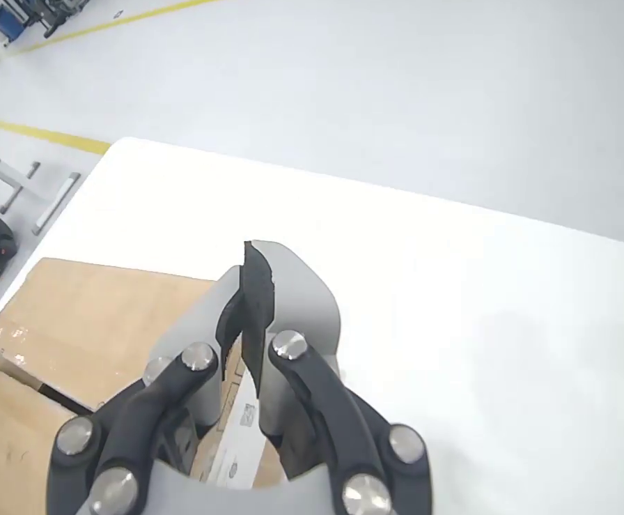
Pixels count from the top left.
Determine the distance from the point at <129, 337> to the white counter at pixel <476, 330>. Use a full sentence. The vector from the point at <129, 337> to the white counter at pixel <476, 330> has a length of 30.5 cm.
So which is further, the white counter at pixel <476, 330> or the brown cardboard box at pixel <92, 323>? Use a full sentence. Of the white counter at pixel <476, 330> and the brown cardboard box at pixel <92, 323>, the camera is farther from the white counter.
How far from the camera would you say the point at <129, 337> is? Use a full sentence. Seen from the camera, the point at <129, 337> lies at a depth of 24.3 cm.
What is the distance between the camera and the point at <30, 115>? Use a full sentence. Seen from the camera, the point at <30, 115> lies at a depth of 277.8 cm.
